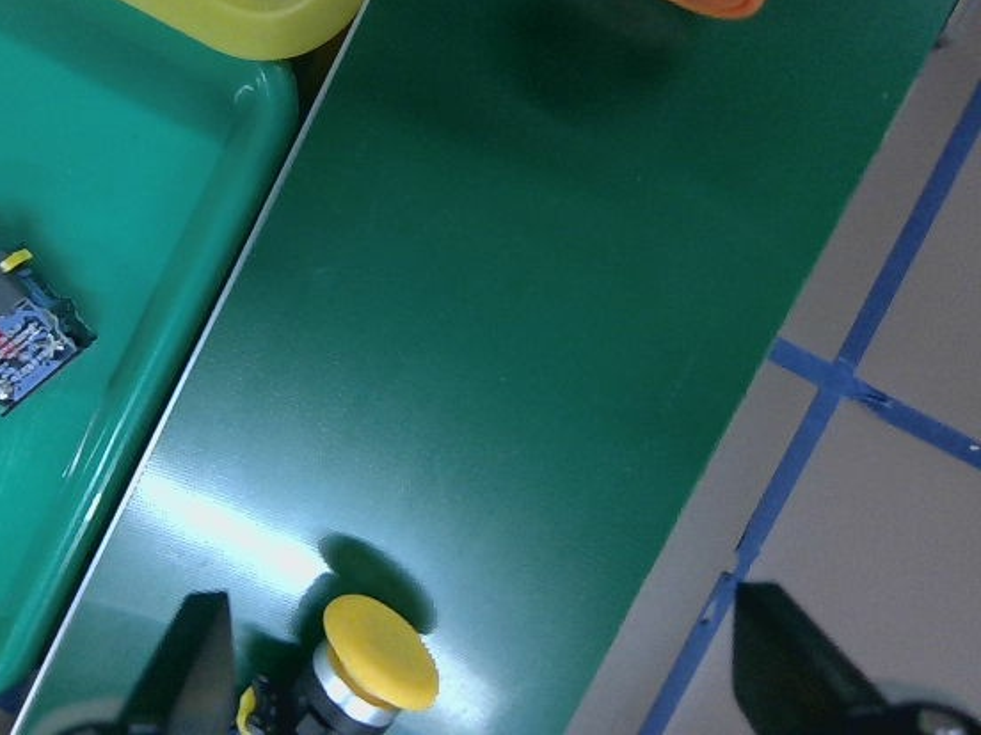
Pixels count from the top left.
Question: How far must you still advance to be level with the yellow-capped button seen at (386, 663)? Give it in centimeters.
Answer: Approximately 6.1 centimetres

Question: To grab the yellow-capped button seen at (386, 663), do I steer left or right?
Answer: Left

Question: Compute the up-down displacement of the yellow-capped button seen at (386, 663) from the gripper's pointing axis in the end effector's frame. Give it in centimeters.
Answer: 4.6 centimetres down

